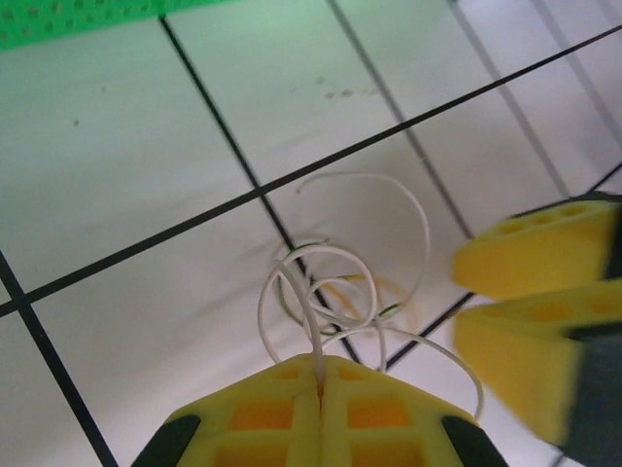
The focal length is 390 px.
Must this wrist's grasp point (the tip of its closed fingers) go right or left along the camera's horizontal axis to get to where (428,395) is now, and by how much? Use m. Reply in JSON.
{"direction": "right", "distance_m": 0.021}

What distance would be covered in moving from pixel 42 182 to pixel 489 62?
27.8cm

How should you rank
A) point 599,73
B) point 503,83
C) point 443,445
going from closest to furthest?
point 443,445
point 503,83
point 599,73

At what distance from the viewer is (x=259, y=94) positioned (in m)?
0.190

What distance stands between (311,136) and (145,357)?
0.126m

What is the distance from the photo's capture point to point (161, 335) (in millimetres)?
147

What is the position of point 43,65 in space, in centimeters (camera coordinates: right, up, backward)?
(-10.8, 6.9, -15.4)

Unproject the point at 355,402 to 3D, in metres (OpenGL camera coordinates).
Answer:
(0.009, -0.031, -0.071)

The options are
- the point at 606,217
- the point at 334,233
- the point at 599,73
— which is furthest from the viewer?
the point at 599,73

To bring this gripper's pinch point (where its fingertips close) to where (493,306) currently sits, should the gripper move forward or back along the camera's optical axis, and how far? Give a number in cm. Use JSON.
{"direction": "forward", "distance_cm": 2.3}

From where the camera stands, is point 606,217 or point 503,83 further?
point 503,83

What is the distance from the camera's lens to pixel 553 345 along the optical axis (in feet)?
0.305

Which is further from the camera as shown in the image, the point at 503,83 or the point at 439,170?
the point at 503,83

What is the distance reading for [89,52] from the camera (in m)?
0.163

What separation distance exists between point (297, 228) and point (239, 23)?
0.110 meters

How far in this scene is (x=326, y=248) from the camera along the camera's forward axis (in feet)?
0.598

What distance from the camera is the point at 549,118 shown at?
0.279 m

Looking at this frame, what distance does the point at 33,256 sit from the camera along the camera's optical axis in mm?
137

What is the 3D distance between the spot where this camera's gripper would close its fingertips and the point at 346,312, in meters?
0.087

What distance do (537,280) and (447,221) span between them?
0.067 meters

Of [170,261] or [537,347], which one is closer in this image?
[537,347]

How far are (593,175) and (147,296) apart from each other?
31.2 centimetres

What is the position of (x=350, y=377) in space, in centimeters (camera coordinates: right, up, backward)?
(0.8, -2.9, -7.9)

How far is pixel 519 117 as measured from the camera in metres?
0.265

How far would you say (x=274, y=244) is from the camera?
174 millimetres

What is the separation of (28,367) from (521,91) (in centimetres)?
32.3

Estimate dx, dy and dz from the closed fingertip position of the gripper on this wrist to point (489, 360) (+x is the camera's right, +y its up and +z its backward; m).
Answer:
(0.052, -0.003, -0.020)
